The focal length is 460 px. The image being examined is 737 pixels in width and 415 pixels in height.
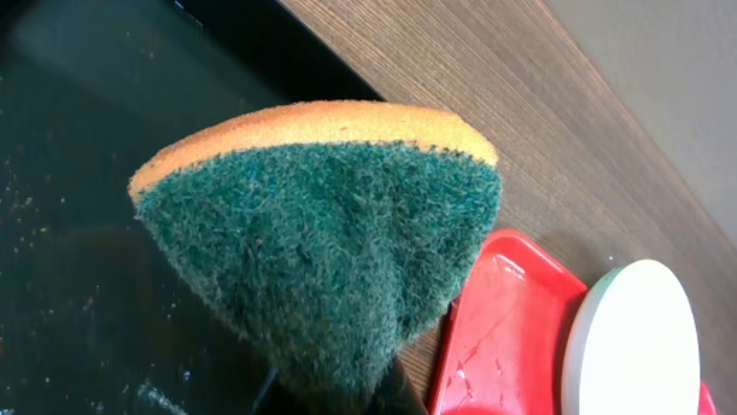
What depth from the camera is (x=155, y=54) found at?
185 mm

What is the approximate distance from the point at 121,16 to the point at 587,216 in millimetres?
379

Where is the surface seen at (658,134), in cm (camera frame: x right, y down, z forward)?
(31.9, -8.1, 51.9)

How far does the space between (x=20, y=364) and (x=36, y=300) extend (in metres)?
0.021

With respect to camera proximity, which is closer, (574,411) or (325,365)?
(325,365)

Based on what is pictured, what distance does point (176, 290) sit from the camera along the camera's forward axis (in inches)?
7.12

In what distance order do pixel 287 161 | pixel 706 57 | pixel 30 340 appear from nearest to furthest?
pixel 287 161, pixel 30 340, pixel 706 57

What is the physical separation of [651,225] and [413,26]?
1.170 ft

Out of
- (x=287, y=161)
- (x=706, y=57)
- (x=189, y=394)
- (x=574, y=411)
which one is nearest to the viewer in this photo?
(x=287, y=161)

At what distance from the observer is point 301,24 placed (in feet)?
0.609

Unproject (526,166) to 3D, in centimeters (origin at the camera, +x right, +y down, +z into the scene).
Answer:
(12.0, -3.1, 35.8)

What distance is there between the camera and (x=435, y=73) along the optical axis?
1.000 feet

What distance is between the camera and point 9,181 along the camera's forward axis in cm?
14.9

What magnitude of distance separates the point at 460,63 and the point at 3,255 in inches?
11.11

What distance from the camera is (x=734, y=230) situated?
634 millimetres

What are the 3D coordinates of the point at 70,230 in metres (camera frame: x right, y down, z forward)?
(-0.107, 0.008, 0.159)

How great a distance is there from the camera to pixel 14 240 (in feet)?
0.488

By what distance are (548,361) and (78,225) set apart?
31.0cm

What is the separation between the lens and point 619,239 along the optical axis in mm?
442

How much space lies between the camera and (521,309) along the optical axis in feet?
1.066

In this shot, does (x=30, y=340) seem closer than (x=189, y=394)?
Yes

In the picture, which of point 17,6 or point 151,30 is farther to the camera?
point 151,30
